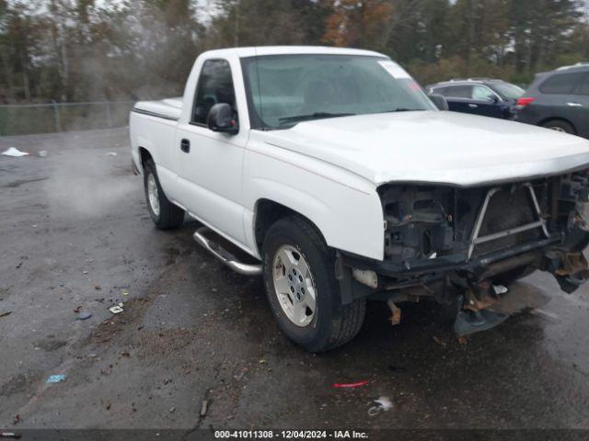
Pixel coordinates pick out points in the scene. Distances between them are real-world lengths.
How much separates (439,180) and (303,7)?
97.2 feet

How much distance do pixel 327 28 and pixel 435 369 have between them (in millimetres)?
25401

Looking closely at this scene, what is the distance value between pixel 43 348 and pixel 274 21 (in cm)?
2777

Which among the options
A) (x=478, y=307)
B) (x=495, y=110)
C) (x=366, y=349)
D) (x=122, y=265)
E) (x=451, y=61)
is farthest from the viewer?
(x=451, y=61)

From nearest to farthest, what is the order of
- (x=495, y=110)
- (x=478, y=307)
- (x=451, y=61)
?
(x=478, y=307) → (x=495, y=110) → (x=451, y=61)

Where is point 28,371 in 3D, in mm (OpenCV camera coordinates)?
(-1822, 1039, 3721)

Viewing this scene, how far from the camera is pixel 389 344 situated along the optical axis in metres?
3.86

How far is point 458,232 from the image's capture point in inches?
123

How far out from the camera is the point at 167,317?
14.6 ft

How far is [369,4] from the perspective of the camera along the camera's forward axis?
24.4m

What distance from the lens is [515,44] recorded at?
4194 cm

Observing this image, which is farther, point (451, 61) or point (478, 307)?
point (451, 61)

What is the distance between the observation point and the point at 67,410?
10.7 feet

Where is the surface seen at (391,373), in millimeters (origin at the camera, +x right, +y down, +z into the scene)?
(628, 991, 3506)

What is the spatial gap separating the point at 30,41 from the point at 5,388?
25799mm

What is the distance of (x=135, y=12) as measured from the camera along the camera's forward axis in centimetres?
2839

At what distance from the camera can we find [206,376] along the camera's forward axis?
3.57m

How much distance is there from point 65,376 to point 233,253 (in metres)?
2.44

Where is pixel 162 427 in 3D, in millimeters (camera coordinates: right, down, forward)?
(-747, 1174, 3068)

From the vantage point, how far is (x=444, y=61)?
34.0 metres

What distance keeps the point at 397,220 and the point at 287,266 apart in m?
1.09

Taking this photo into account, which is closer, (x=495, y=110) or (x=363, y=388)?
(x=363, y=388)

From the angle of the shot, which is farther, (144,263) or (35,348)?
(144,263)
